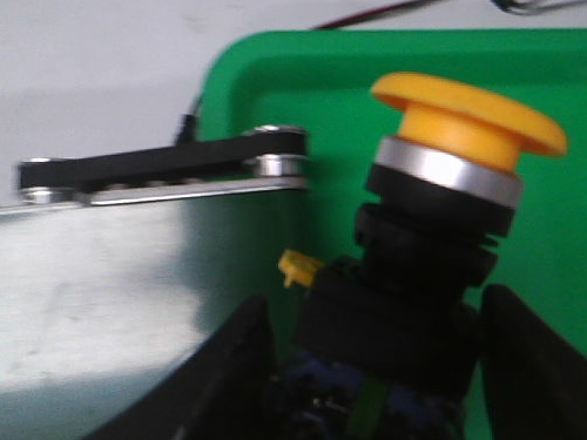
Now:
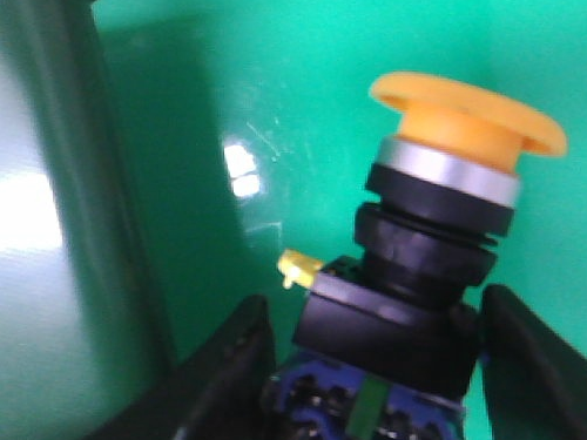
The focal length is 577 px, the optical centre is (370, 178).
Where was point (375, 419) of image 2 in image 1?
moved
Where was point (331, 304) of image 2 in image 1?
moved
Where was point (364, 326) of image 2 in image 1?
moved
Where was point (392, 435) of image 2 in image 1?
moved
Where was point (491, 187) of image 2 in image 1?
moved
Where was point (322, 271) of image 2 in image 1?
moved
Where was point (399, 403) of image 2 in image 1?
moved
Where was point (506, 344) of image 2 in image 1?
on the gripper
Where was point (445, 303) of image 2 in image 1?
on the gripper
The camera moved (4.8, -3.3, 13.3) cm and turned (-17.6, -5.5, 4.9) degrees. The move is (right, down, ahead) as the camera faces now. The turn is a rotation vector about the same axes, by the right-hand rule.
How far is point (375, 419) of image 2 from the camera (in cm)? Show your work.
Match in image 1: it moved, so can't triangulate
Depth by eye ≈ 9.5 cm
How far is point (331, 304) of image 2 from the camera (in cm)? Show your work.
Match in image 1: it moved, so can't triangulate
Depth by eye ≈ 10.1 cm
